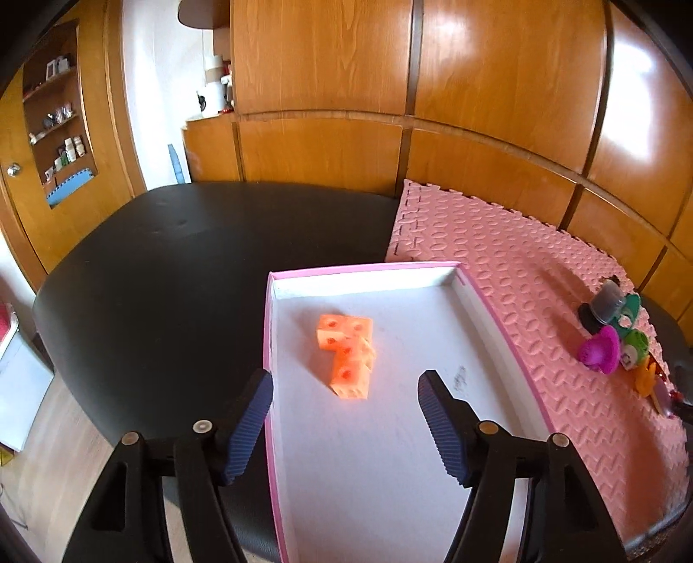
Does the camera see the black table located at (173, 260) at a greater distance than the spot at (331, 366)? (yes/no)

Yes

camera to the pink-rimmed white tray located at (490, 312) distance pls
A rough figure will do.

That's 21 cm.

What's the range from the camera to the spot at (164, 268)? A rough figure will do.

34 cm, roughly.

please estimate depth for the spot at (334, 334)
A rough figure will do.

That's 19 cm.

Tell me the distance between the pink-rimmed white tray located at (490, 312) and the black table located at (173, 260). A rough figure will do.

They're about 42 cm apart.

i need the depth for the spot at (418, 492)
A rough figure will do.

Depth: 13 cm.

